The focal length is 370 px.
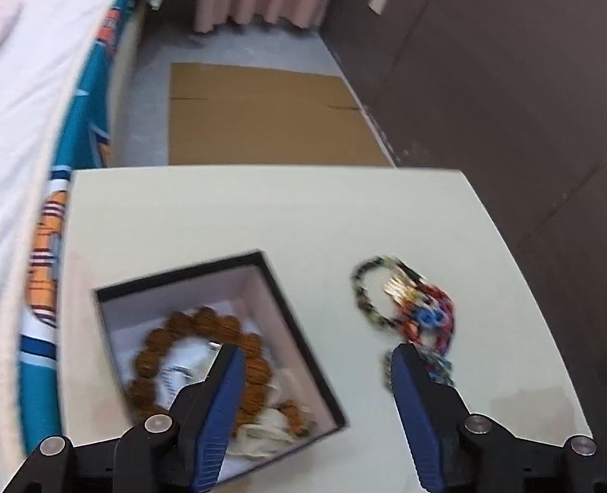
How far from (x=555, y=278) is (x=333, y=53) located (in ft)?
4.418

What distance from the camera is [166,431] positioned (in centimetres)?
7.3

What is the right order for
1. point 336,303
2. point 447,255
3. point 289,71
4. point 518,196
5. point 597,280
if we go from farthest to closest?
point 289,71, point 518,196, point 597,280, point 447,255, point 336,303

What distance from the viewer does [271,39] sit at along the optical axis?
4.916 ft

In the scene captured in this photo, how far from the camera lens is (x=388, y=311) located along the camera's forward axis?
0.983 ft

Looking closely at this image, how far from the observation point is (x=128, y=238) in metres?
0.267

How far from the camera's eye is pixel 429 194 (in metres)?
0.403

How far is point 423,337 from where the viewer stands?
0.294 m

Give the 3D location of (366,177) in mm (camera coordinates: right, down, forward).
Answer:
(66, -73, 388)

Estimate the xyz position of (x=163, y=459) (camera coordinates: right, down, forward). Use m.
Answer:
(-0.031, 0.046, 0.068)

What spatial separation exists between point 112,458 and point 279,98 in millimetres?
1286

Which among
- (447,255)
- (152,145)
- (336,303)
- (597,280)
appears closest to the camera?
(336,303)

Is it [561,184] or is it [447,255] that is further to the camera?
[561,184]

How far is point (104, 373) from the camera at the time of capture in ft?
0.676

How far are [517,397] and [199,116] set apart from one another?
1.075 meters

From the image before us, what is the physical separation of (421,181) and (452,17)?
788 mm

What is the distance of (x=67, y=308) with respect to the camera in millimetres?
221

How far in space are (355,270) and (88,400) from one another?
9.07 inches

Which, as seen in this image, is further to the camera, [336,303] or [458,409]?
[336,303]

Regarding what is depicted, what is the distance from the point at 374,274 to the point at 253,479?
0.194m

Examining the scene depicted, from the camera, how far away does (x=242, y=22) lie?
1.411 metres

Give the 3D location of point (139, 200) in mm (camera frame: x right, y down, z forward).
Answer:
(-138, -39, 291)

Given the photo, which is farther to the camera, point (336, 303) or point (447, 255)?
point (447, 255)
